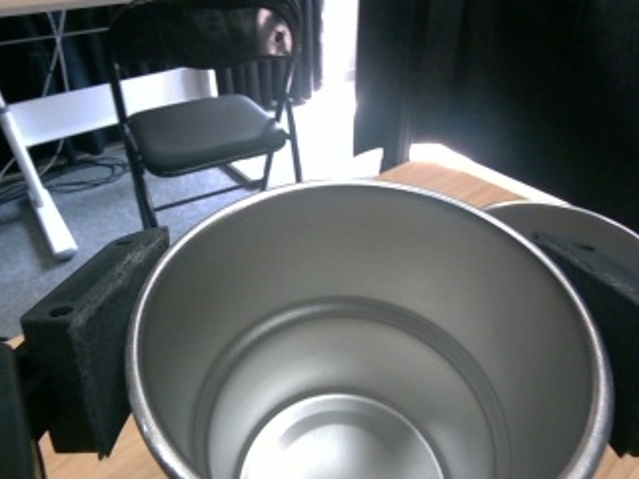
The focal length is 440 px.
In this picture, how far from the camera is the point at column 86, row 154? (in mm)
1914
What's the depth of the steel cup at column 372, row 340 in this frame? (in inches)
4.3
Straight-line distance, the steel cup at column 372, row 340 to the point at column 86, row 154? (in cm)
213.4
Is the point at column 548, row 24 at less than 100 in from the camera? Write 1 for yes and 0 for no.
1
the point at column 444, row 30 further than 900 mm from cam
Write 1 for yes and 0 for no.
1
